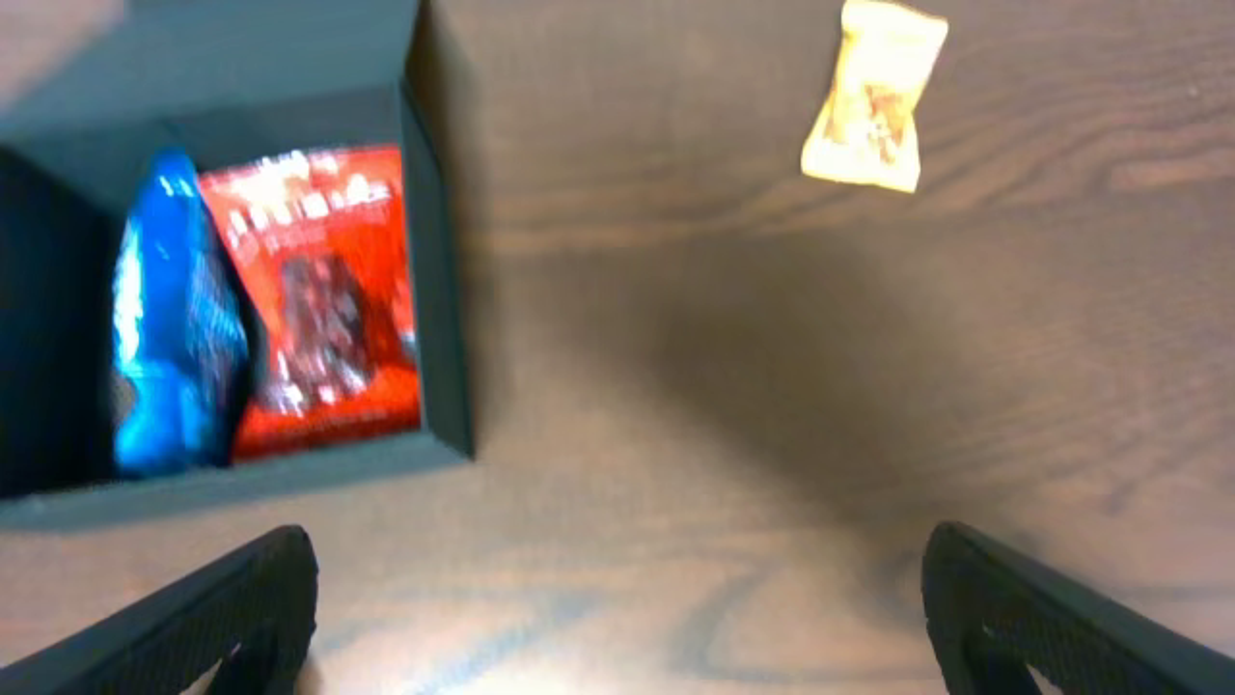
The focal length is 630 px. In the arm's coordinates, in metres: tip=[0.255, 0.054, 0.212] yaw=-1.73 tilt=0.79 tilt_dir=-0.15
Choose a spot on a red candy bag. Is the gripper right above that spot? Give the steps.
Red candy bag: at (305, 205)
Spot straight below the gripper: (616, 578)
Offset right in the image ≈ -0.162 m
Offset up in the image ≈ 0.180 m
Image right, in the arm's axes = (cos(yaw), sin(yaw)) = (cos(-1.73), sin(-1.73)) = (-0.159, -0.987)
Image up, in the arm's axes = (-sin(yaw), cos(yaw)) = (0.987, -0.159)
Move = offset right × image right + offset up × image up = -0.162 × (-0.159, -0.987) + 0.180 × (0.987, -0.159) = (0.203, 0.131) m
Target = tip + move = (0.255, 0.054) + (0.203, 0.131) = (0.458, 0.185) m
Length of the move = √(0.203² + 0.131²) = 0.242 m
Lined up (within 0.02 m)? 0.242 ≥ 0.02, so no
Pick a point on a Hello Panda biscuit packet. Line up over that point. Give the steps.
Hello Panda biscuit packet: at (859, 151)
Spot straight below the gripper: (616, 578)
Offset right in the image ≈ 0.143 m
Offset up in the image ≈ 0.238 m
Image right, in the arm's axes = (cos(yaw), sin(yaw)) = (cos(-1.73), sin(-1.73)) = (-0.159, -0.987)
Image up, in the arm's axes = (-sin(yaw), cos(yaw)) = (0.987, -0.159)
Move = offset right × image right + offset up × image up = 0.143 × (-0.159, -0.987) + 0.238 × (0.987, -0.159) = (0.212, -0.179) m
Target = tip + move = (0.255, 0.054) + (0.212, -0.179) = (0.467, -0.125) m
Length of the move = √(0.212² + (-0.179)²) = 0.277 m
Lined up before moving (within 0.02 m)? 0.277 ≥ 0.02, so no
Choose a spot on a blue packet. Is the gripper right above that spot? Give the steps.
Blue packet: at (178, 329)
Spot straight below the gripper: (616, 578)
Offset right in the image ≈ -0.211 m
Offset up in the image ≈ 0.110 m
Image right, in the arm's axes = (cos(yaw), sin(yaw)) = (cos(-1.73), sin(-1.73)) = (-0.159, -0.987)
Image up, in the arm's axes = (-sin(yaw), cos(yaw)) = (0.987, -0.159)
Move = offset right × image right + offset up × image up = -0.211 × (-0.159, -0.987) + 0.110 × (0.987, -0.159) = (0.142, 0.191) m
Target = tip + move = (0.255, 0.054) + (0.142, 0.191) = (0.397, 0.245) m
Length of the move = √(0.142² + 0.191²) = 0.238 m
Lined up (within 0.02 m)? 0.238 ≥ 0.02, so no
